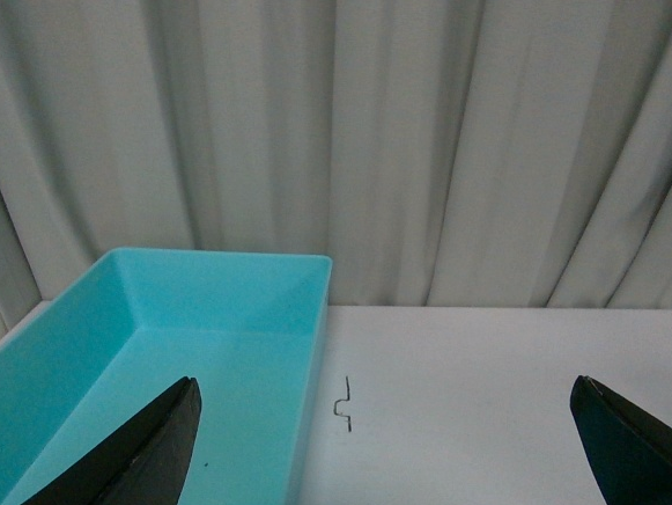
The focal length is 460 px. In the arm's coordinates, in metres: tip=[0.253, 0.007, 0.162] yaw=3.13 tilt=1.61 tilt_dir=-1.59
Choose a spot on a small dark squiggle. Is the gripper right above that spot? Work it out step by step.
Small dark squiggle: at (348, 419)
Spot straight below the gripper: below the image
Gap right in the image ≈ 0.008 m
Gap up in the image ≈ 0.242 m
Image right, in the arm's axes = (cos(yaw), sin(yaw)) = (cos(3.13), sin(3.13)) = (-1.000, 0.012)
Image up, in the arm's axes = (-sin(yaw), cos(yaw)) = (-0.012, -1.000)
Move = gap right × image right + gap up × image up = 0.008 × (-1.000, 0.012) + 0.242 × (-0.012, -1.000) = (-0.011, -0.242) m
Goal = tip + move = (0.253, 0.007) + (-0.011, -0.242) = (0.242, -0.235) m
Length of the move = √((-0.011)² + (-0.242)²) = 0.242 m
Lined up (within 0.02 m)? 0.242 ≥ 0.02, so no
